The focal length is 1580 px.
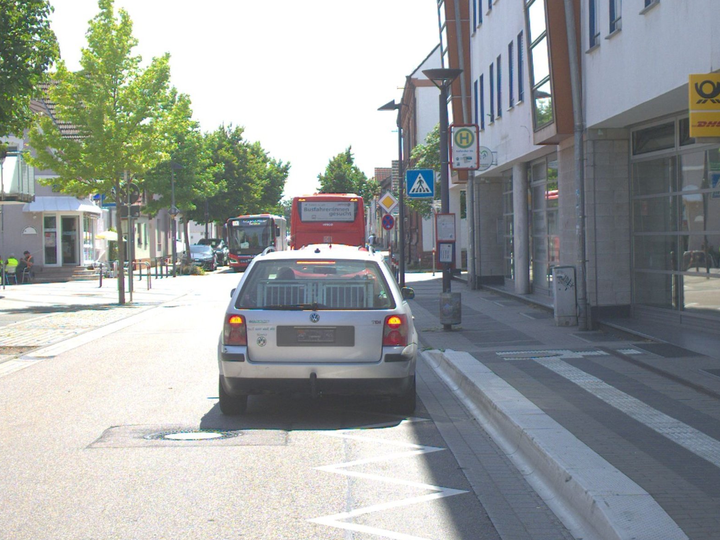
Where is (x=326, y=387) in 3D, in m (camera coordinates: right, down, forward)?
(-0.27, 0.94, 12.78)

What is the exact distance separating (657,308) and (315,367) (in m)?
12.7

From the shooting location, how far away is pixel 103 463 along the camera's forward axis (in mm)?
10989

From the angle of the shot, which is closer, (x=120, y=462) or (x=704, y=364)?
(x=120, y=462)

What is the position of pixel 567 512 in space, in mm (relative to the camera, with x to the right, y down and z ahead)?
(1192, 1378, 9074)

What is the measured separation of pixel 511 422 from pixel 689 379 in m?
3.29

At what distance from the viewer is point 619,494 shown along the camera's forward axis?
8593 mm

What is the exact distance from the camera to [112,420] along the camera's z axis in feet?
45.1

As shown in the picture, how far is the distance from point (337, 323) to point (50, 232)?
54.3 m

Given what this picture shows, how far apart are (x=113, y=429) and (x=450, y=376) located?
6112 millimetres

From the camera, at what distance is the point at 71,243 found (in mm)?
66034

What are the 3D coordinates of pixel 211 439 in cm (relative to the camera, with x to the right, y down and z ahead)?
(-116, 131, 1231)

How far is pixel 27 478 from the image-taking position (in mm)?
10477

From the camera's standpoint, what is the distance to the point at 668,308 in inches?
931

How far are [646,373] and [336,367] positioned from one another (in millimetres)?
4381

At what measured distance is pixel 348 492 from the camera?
9655 mm

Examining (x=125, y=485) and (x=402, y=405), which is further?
(x=402, y=405)

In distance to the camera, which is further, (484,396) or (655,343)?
(655,343)

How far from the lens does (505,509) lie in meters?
9.06

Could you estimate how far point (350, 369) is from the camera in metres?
12.8

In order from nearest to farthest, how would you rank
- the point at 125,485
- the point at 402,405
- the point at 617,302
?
the point at 125,485 → the point at 402,405 → the point at 617,302

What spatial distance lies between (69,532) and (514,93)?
30.9m

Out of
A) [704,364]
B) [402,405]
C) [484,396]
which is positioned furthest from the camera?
[704,364]
